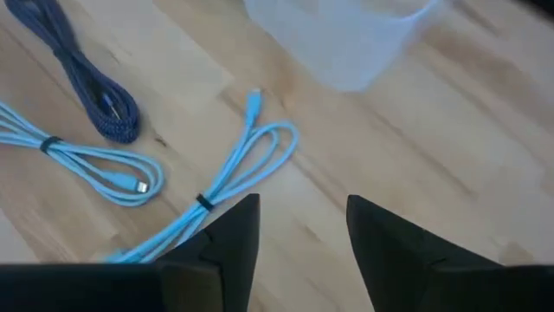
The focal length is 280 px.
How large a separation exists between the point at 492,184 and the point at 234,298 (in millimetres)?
197

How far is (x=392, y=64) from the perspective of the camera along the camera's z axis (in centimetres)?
21.6

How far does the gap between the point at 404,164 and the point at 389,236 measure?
0.134m

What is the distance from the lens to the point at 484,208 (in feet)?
0.609

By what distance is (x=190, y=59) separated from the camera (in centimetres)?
21.6

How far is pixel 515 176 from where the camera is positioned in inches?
7.55

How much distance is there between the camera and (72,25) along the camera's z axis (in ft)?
0.734

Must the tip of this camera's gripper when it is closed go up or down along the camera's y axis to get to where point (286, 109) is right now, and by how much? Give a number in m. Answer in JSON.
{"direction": "up", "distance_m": 0.054}

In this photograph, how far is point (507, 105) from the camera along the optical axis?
207mm

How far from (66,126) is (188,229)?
4.62 inches

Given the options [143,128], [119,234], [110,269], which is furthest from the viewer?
[143,128]

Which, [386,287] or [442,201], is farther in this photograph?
[442,201]

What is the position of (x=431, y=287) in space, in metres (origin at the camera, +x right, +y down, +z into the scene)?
(0.032, 0.027, 0.058)

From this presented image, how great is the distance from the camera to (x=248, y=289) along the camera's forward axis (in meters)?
0.086

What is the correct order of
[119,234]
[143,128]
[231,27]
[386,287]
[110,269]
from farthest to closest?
[231,27]
[143,128]
[119,234]
[386,287]
[110,269]

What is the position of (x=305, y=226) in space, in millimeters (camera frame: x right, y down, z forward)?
(18, 43, 181)

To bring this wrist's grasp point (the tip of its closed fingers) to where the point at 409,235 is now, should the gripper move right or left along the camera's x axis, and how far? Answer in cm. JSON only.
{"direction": "right", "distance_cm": 2.3}

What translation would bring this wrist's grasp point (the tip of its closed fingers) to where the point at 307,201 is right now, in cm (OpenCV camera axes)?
(0.9, 1.0, 7.7)

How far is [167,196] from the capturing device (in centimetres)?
18.6

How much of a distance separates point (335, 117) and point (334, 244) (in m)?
0.087

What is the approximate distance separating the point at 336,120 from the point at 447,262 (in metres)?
0.152

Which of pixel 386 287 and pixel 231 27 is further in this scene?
pixel 231 27

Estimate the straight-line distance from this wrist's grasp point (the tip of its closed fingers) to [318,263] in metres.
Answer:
0.082

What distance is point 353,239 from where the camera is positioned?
9.9cm

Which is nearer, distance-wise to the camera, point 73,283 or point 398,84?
point 73,283

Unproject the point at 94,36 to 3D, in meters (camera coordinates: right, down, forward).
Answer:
(-0.143, -0.096, 0.221)

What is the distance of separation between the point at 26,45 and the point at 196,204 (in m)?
0.188
